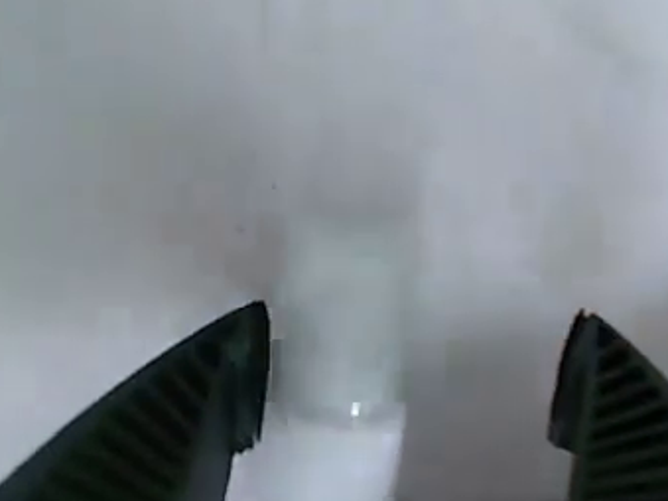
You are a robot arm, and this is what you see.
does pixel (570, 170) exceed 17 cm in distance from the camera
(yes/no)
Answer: no
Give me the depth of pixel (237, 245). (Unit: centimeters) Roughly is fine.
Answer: around 13 cm
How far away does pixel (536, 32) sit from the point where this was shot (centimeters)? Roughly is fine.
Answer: around 13 cm
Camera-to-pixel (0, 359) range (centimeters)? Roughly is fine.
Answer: around 13 cm
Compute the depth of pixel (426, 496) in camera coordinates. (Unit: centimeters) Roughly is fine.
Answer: around 14 cm
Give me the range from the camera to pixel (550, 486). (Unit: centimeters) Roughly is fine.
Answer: around 14 cm
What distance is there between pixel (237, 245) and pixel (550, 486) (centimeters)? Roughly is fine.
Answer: around 6 cm
